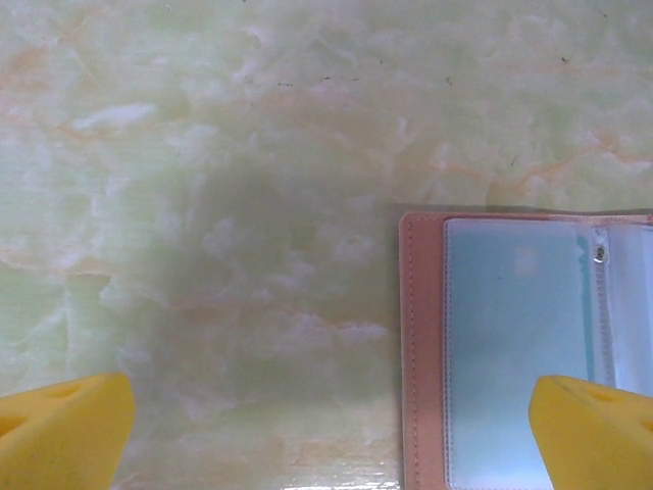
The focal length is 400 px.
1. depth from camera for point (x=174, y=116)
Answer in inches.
6.1
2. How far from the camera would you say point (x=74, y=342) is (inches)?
5.6
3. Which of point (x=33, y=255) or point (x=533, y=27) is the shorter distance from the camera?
point (x=33, y=255)
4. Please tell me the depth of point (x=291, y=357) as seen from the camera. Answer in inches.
5.8
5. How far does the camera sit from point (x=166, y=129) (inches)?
6.0
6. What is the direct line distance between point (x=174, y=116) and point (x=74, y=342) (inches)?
3.6
